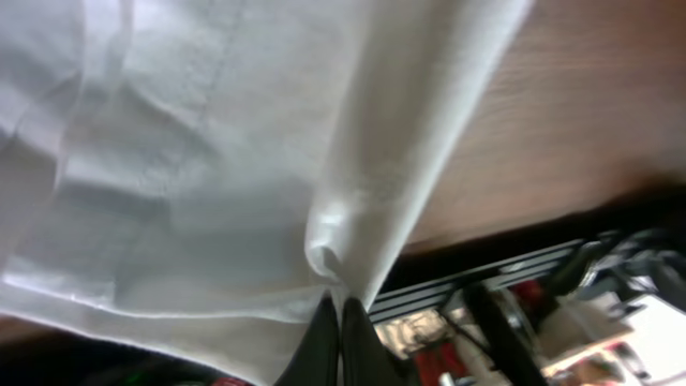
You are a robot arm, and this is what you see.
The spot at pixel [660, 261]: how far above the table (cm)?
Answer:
Its height is 3.9 cm.
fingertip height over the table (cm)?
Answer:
I'd estimate 7.7 cm.
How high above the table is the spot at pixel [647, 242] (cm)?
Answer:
Its height is 3.0 cm.
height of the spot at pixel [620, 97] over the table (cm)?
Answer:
It's 0.0 cm up.
